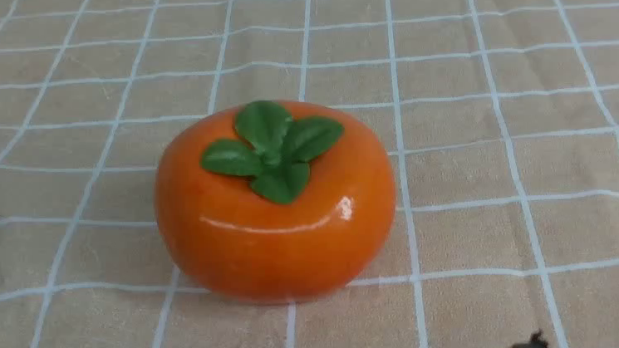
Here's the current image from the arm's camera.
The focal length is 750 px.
(1) Looking at this photo, what's the depth of the spot at (615, 81)?
Solution: 364 mm
(2) Under 100 mm from the camera, the orange persimmon at pixel (274, 203)? Write 1 for yes and 0 for no.
Solution: 0
(3) How far is the spot at (75, 344) from where the picture was taken?
Solution: 275 mm
